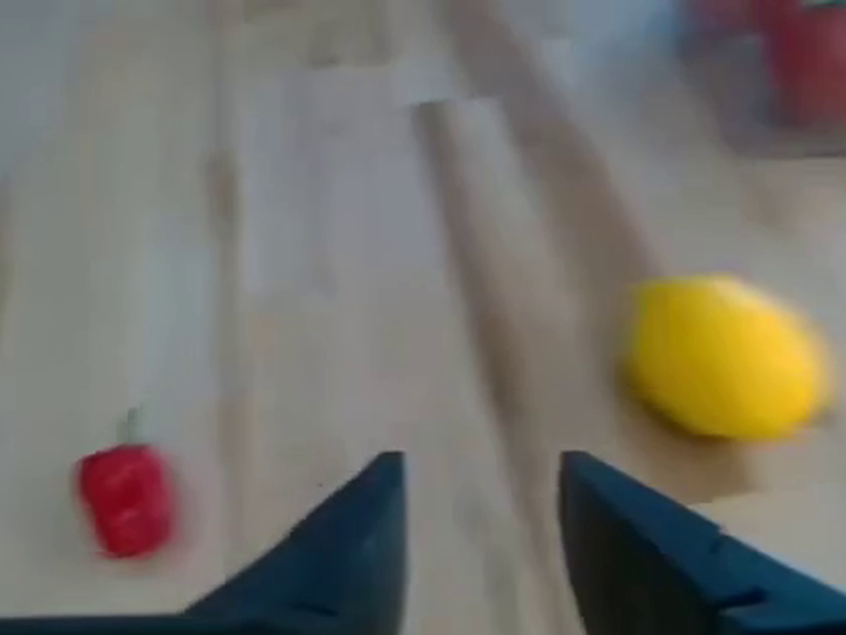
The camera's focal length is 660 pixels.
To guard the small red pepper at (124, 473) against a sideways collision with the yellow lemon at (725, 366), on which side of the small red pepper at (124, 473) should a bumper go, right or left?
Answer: right
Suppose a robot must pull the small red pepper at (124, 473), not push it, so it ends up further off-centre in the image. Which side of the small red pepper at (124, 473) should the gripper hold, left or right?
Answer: left
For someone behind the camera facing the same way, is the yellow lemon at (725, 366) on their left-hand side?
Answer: no
